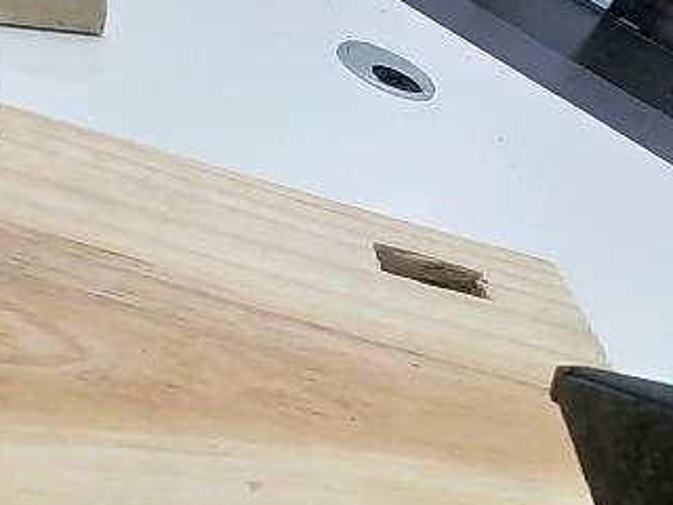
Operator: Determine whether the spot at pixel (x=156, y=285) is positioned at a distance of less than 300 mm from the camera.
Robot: yes
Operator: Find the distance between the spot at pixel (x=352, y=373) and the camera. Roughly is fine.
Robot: About 137 mm from the camera.
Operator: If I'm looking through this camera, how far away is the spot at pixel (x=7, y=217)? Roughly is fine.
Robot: About 130 mm from the camera.
